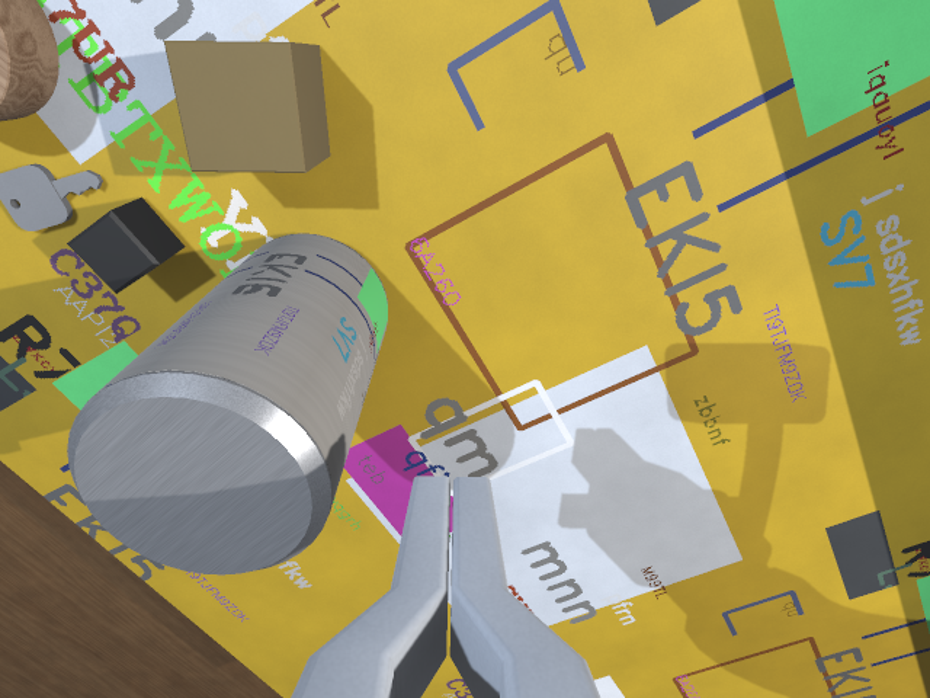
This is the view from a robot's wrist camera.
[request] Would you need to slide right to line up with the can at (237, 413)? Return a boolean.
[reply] False
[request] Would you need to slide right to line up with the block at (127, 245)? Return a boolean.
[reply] False
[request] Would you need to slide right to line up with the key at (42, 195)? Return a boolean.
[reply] False
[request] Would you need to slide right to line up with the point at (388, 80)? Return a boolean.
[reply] False
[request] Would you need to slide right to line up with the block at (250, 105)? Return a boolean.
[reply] False
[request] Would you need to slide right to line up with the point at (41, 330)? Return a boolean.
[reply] False
